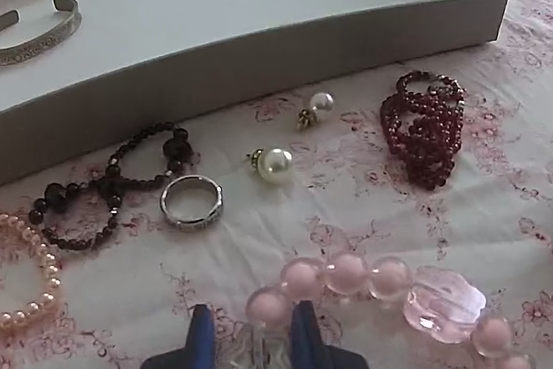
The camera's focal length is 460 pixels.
Q: In which direction, right or left, would the silver cuff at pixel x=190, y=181 travel across the frame if it were taken away from the middle?
[1] right [2] left
A: [2] left
Q: Is less or more of the silver cuff found on the photo's left half than on its right half?
[1] less [2] more
A: [2] more
